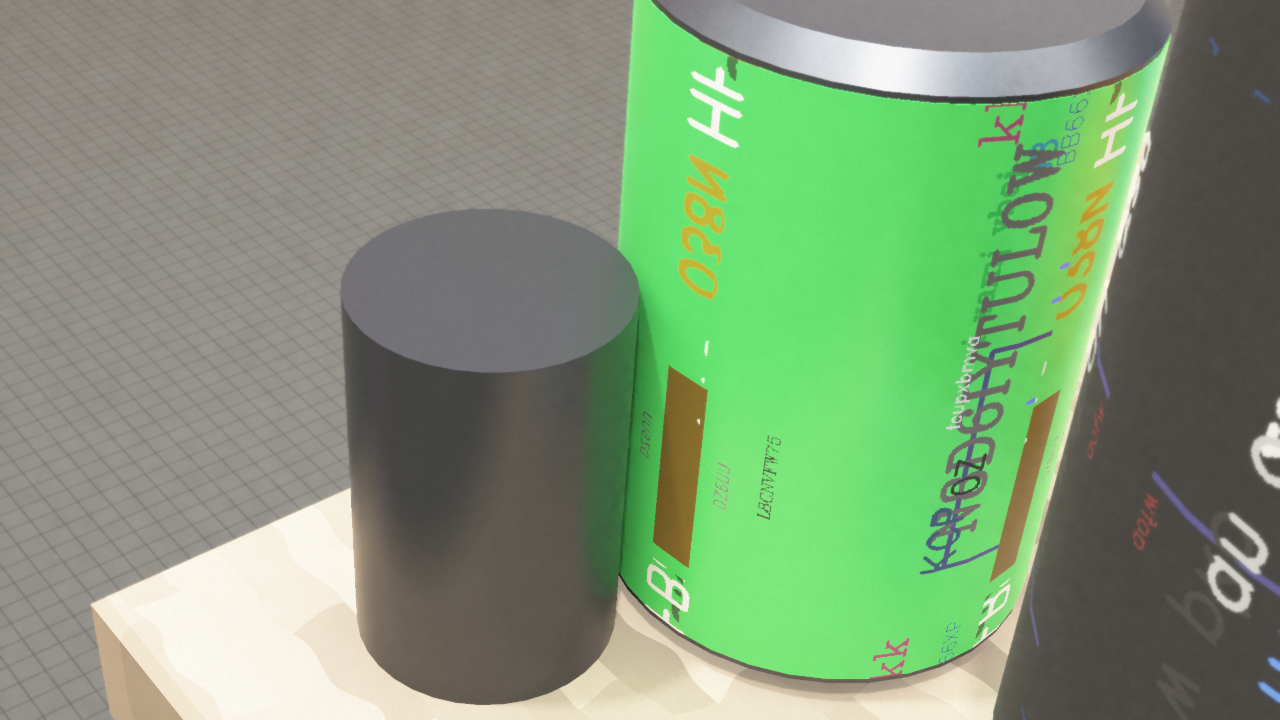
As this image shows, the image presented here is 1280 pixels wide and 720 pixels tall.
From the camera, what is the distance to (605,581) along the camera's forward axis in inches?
10.19

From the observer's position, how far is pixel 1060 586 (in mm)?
170

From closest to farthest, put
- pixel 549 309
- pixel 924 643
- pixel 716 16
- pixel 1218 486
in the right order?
pixel 1218 486
pixel 716 16
pixel 549 309
pixel 924 643

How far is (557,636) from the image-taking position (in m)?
0.255

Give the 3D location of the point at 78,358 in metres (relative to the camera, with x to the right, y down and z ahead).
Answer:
(-0.574, -0.002, 1.702)

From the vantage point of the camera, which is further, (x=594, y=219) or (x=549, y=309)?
(x=594, y=219)

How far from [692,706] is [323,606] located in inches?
2.48

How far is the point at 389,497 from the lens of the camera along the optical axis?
0.786 feet

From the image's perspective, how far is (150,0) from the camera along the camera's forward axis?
2413 millimetres

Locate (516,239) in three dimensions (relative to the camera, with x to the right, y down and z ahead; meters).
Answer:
(-0.018, -0.018, 0.249)

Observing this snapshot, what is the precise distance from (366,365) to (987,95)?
0.297 ft

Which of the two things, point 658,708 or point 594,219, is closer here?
point 658,708

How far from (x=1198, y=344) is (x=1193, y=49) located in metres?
0.025

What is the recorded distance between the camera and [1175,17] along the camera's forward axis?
2.599m

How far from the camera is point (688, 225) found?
0.747ft

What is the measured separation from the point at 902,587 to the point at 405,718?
0.257ft

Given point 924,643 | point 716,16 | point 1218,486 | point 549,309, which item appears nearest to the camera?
point 1218,486

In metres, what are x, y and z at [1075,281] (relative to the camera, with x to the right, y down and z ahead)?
(0.060, -0.011, 0.230)

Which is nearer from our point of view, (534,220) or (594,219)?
(534,220)

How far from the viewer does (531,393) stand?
0.737 ft

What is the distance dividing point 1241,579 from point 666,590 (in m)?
0.135

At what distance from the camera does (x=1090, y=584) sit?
6.37 inches

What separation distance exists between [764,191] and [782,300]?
0.016 metres
